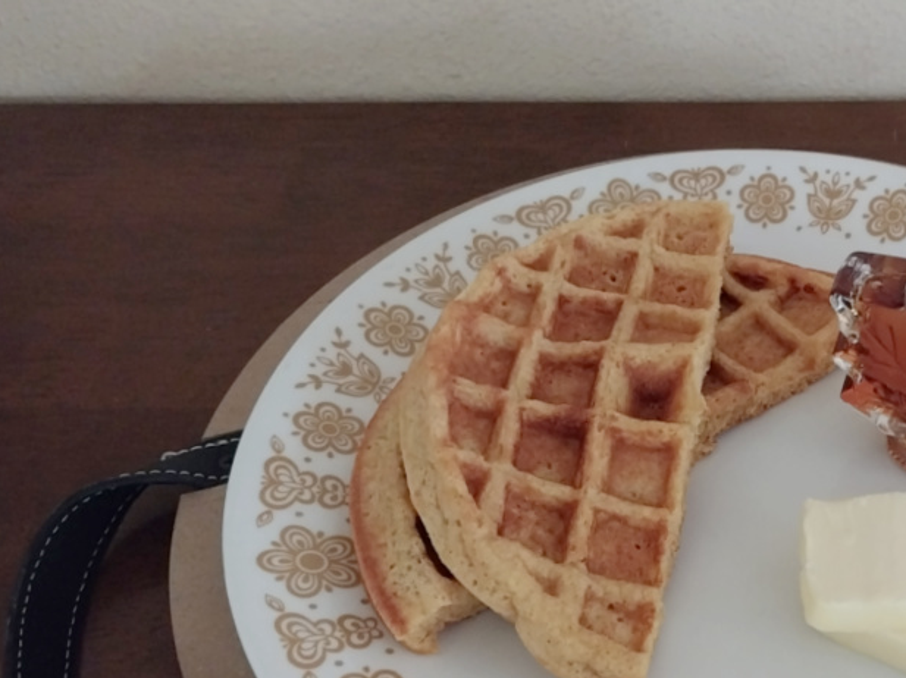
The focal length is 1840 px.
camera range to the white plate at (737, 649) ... 19 inches
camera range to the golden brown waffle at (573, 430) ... 20 inches
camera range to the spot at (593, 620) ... 18 inches
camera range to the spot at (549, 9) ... 24 inches
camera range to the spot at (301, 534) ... 19 inches
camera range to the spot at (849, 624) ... 18 inches
